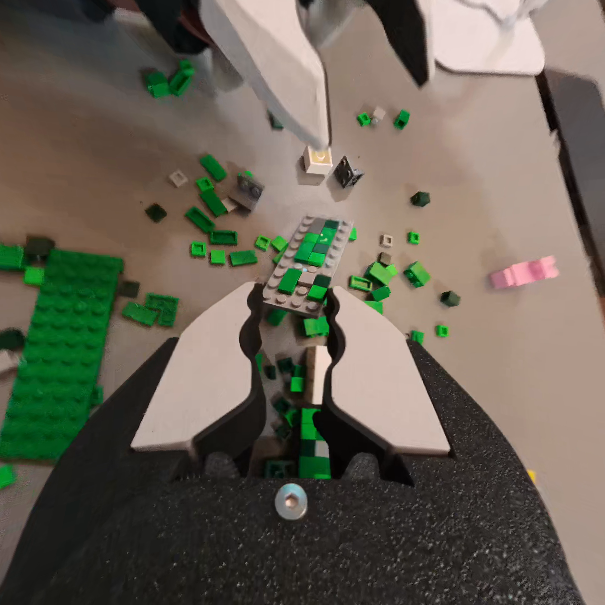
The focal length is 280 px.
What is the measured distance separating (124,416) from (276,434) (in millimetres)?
105

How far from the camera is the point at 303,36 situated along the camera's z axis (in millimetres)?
91

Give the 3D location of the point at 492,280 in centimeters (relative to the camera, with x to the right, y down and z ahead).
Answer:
(15.4, -1.7, 23.4)

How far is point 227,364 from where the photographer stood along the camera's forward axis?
0.267ft

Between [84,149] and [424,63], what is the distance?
0.575 ft

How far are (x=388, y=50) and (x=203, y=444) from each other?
324mm

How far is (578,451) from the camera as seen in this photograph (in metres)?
0.230

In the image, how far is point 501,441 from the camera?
6.4 cm

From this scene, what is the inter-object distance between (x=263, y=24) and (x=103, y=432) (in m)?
0.120

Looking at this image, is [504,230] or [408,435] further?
[504,230]

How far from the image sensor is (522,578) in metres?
0.042

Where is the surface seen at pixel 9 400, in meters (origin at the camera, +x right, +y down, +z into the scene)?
(-0.131, 0.044, 0.118)

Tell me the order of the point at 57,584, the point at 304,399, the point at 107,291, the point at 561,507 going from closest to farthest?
the point at 57,584
the point at 107,291
the point at 304,399
the point at 561,507

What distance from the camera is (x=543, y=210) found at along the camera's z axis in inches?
10.82

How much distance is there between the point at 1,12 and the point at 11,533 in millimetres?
265

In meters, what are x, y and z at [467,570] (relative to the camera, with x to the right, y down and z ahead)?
(0.025, 0.041, 0.042)

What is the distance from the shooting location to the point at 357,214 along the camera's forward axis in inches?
8.07

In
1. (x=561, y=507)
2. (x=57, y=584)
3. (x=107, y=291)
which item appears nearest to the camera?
(x=57, y=584)

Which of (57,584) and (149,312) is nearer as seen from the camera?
(57,584)

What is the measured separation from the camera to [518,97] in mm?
296

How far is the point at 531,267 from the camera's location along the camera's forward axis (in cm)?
22.8

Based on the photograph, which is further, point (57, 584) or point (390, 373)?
point (390, 373)
